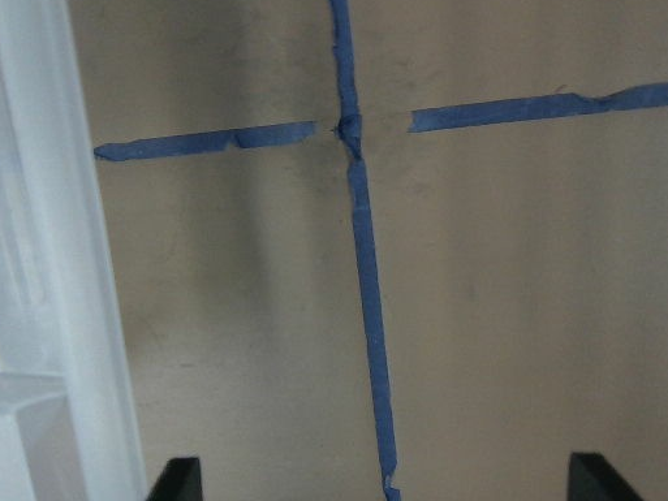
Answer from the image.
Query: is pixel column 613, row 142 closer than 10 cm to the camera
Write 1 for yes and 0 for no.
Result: 0
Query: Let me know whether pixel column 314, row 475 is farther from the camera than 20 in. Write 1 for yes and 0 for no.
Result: 0
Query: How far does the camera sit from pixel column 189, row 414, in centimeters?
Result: ~35.2 cm
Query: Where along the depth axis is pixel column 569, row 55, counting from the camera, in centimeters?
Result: ~26.0 cm
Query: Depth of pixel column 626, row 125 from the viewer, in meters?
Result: ~0.264 m
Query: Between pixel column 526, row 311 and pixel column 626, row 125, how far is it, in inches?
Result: ~3.9 in
